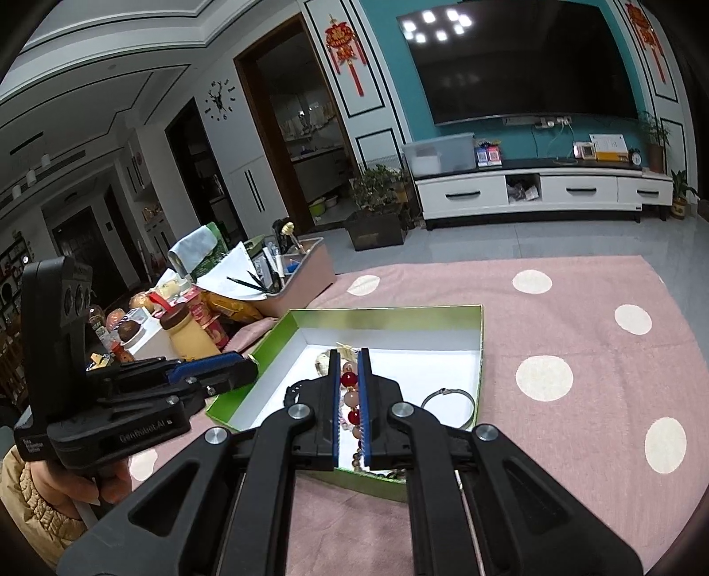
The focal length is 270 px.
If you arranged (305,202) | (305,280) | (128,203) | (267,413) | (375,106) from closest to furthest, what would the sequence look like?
1. (267,413)
2. (305,280)
3. (375,106)
4. (305,202)
5. (128,203)

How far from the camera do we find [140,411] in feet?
0.290

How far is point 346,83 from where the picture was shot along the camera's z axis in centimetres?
168.6

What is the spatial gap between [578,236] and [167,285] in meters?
1.930

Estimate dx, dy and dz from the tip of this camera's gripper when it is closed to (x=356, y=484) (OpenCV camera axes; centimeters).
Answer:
(0.3, 12.7, 5.6)

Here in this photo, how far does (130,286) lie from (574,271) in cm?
549.2

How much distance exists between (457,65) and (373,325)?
1.934 meters

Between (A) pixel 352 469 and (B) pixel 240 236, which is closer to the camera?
(A) pixel 352 469

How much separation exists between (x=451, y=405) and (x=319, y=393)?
227mm

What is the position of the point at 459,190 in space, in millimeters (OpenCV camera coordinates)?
(696, -627, 1570)

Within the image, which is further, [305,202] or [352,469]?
[305,202]

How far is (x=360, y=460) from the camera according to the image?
0.778 feet

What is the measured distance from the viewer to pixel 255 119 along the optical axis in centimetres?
219.0

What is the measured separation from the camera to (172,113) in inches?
96.43

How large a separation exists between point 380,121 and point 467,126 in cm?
65.6

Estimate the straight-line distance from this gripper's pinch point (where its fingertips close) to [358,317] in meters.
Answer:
0.228

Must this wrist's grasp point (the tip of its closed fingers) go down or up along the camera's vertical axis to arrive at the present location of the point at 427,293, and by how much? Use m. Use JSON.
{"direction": "up", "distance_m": 0.028}

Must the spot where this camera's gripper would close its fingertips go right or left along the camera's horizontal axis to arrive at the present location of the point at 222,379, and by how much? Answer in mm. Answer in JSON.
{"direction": "left", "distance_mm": 80}

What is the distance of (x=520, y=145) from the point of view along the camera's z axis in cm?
145.7

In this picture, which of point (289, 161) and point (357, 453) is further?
point (289, 161)

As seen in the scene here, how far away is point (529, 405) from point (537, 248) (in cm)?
135.4

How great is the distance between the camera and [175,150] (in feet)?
9.525

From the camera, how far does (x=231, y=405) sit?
0.954ft

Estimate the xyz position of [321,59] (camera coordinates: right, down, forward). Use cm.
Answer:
(-23.2, -183.9, 161.4)

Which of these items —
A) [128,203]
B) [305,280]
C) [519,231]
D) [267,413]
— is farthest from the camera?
[128,203]

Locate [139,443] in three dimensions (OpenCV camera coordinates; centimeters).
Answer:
(-9.5, 7.0, 8.0)

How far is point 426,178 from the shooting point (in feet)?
5.319
